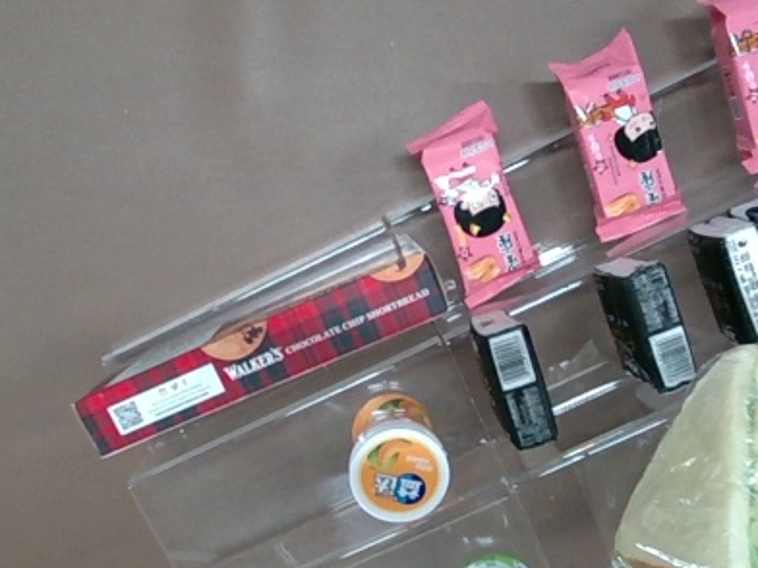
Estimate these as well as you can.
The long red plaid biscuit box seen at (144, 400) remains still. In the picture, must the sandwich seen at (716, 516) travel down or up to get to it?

Up

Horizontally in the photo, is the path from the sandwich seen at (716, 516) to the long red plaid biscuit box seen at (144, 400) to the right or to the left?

Left

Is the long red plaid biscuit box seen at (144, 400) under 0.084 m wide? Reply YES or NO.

YES

